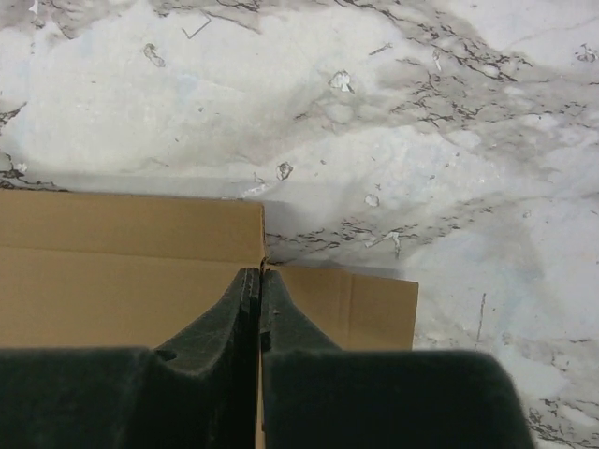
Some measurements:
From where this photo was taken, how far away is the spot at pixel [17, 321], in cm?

It's 20.5 centimetres away.

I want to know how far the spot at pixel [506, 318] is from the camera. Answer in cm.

Depth: 18.9 centimetres.

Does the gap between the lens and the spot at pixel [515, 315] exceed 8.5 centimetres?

Yes

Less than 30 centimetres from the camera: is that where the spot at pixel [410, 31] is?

Yes

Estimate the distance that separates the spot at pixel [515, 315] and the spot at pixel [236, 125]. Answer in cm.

15.3 centimetres

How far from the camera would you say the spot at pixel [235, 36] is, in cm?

Roughly 17.7 centimetres.

